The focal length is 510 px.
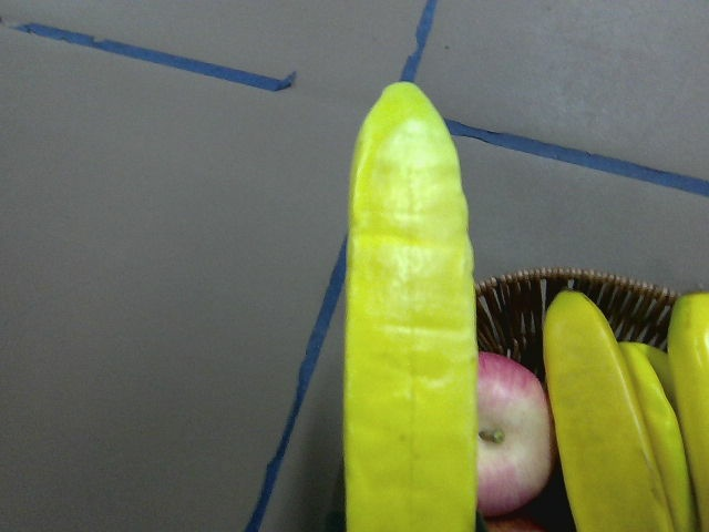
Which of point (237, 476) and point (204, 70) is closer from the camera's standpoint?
point (237, 476)

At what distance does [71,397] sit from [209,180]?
197 mm

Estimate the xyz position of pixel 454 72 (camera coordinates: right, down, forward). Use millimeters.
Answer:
(75, -146, 389)

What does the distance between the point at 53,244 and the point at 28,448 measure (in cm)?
16.1

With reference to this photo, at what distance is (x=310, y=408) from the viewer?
1.146ft

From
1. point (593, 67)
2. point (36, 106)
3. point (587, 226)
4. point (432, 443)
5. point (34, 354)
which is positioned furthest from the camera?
point (36, 106)

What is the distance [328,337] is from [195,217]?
0.484 feet

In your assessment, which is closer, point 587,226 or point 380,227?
point 380,227

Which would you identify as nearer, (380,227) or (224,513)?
(380,227)

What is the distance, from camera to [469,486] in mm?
102

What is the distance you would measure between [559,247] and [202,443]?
0.28 metres

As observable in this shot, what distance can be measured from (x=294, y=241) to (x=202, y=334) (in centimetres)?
9.8

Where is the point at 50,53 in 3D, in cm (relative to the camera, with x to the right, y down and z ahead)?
(-28.3, -19.5, 47.2)

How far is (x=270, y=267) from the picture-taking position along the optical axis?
0.38 metres

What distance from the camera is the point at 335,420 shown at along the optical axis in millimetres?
345

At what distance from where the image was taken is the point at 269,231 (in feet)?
1.28

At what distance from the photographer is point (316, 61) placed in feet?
1.36

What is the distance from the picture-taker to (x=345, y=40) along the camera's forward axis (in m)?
0.41

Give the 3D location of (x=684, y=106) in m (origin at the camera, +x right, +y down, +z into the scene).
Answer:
(0.224, -0.107, 0.348)

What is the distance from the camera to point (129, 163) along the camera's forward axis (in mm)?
431

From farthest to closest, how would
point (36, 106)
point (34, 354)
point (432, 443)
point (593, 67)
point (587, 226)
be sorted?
point (36, 106), point (34, 354), point (593, 67), point (587, 226), point (432, 443)

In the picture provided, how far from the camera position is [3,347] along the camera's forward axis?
0.41 metres

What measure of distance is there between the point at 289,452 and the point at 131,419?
125 mm
